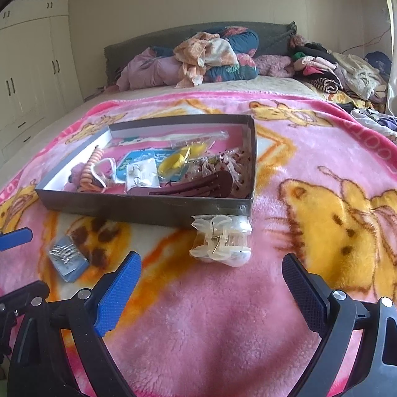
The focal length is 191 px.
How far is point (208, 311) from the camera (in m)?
0.12
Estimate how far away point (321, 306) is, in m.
0.06
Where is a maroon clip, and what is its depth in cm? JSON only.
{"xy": [201, 186], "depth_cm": 18.1}
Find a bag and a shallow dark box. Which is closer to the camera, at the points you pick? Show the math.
Bag: at (221, 244), depth: about 13.2 cm
Shallow dark box: at (139, 211), depth: about 16.8 cm
Comparison: 13.2 < 16.8
Closer to the camera: bag
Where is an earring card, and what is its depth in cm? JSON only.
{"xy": [140, 177], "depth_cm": 21.9}
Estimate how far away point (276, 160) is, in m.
0.25
